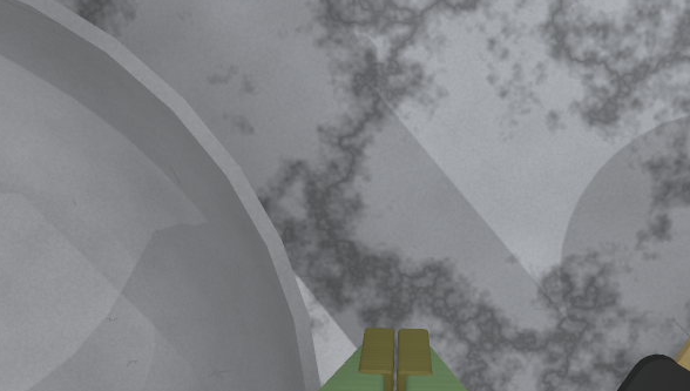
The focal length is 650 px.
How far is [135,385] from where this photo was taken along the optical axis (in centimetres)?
17.9

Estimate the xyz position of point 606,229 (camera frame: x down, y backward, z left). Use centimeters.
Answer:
(0.9, -16.5, -6.8)

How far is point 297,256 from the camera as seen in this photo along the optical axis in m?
0.17

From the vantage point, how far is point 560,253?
16.7cm

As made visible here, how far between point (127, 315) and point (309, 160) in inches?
2.50

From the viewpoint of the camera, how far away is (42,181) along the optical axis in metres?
0.17

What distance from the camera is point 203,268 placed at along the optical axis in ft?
0.53

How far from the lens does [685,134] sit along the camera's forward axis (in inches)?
6.26

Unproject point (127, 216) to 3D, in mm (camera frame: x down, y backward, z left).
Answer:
(5, -170, 55)

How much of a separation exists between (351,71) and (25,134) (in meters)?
0.08

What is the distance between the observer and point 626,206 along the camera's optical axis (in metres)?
0.16

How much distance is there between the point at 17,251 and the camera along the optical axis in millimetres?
175

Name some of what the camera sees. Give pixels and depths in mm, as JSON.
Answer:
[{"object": "key", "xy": [677, 377], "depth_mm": 166}, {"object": "bowl", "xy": [74, 260], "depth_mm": 174}]
